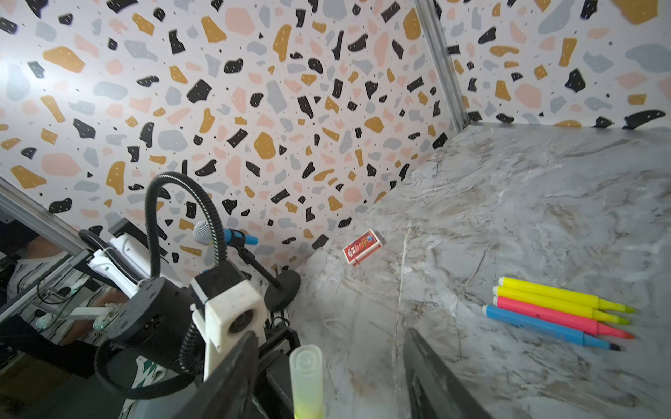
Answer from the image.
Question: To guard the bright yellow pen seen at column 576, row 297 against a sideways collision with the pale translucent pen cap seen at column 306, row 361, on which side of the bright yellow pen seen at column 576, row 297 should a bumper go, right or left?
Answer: Left.

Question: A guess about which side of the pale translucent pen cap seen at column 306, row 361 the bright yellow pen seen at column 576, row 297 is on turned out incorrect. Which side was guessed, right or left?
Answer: Left.

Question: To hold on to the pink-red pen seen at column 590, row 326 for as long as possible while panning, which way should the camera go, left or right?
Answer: Right.

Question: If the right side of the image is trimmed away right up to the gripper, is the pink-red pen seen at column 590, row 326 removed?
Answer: Yes.

